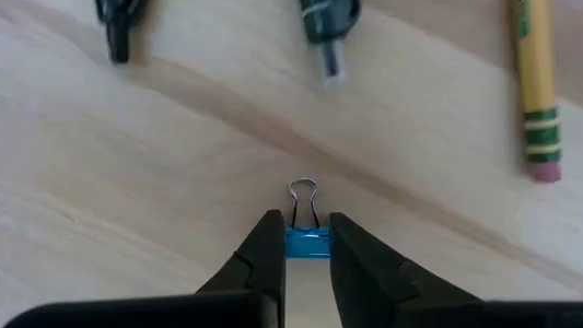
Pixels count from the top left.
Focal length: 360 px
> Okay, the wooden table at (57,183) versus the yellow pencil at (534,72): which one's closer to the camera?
The yellow pencil sits closer.
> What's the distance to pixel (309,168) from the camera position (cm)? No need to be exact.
Roughly 11 cm from the viewpoint.
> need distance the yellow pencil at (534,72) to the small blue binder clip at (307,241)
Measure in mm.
Roughly 76 mm.
